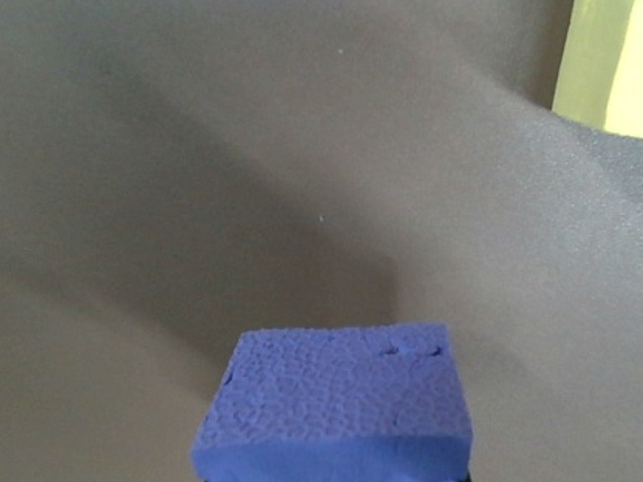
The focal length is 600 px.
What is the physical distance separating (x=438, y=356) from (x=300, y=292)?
72 millimetres

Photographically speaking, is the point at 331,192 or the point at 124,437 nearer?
the point at 331,192

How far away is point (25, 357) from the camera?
9.38 inches

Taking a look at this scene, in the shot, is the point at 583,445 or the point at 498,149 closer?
the point at 498,149

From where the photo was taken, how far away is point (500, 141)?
189 millimetres

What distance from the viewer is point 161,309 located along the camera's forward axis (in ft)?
0.734

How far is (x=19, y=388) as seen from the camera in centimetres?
24.2

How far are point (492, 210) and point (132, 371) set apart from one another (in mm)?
146

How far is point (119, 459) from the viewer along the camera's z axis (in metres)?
0.244

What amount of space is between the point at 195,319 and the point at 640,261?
0.516 feet

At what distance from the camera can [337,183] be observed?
0.201 m

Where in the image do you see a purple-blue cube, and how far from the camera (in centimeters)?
(339, 467), 12.6 centimeters

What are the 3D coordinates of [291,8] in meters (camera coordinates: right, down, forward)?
(-0.009, -0.072, 0.190)

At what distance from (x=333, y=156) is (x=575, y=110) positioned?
7.8 centimetres

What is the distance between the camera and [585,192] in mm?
189

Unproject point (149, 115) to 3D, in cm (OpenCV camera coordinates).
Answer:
(-5.7, -4.2, 20.6)

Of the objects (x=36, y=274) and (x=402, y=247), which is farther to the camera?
(x=36, y=274)

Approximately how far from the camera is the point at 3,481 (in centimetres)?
25.6
